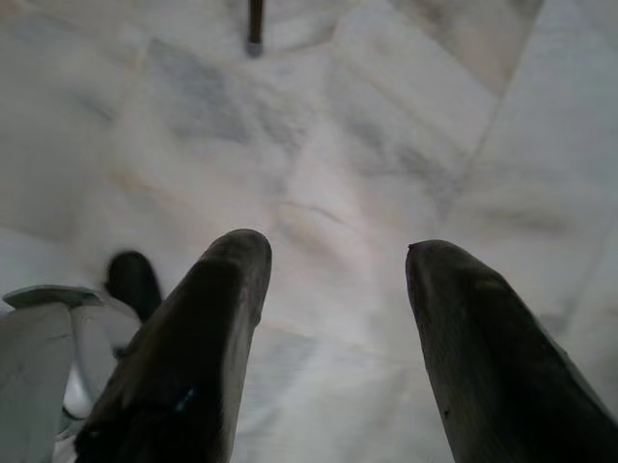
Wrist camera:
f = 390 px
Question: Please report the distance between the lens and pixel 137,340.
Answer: The camera is 6.0 cm from pixel 137,340.

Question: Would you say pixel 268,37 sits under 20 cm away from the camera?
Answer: no

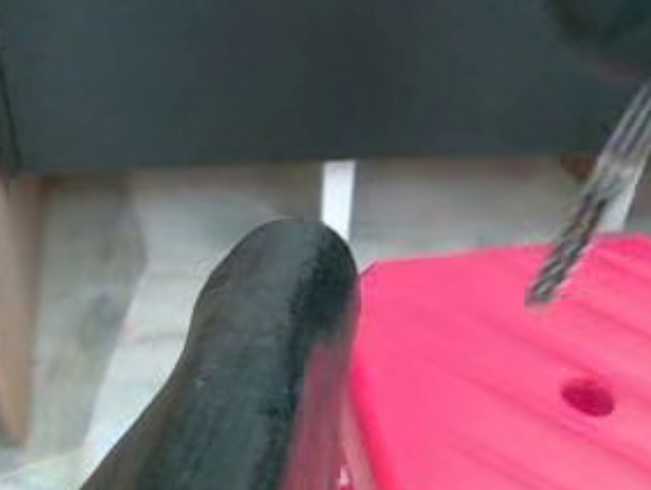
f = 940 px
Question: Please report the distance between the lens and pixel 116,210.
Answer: The camera is 130.6 cm from pixel 116,210.

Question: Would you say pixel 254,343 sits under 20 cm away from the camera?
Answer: yes

